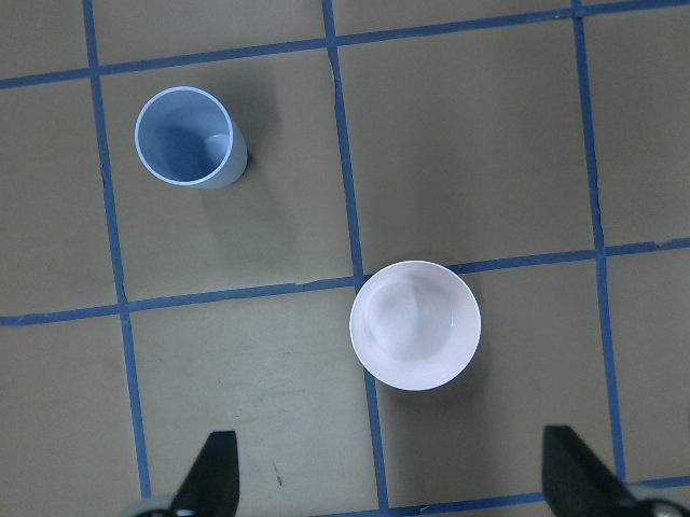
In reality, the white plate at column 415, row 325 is 12.1 cm wide.
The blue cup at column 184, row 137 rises 9.9 cm from the table.
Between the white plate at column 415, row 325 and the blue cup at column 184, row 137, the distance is 29.0 cm.
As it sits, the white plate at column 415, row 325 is 3.9 cm tall.
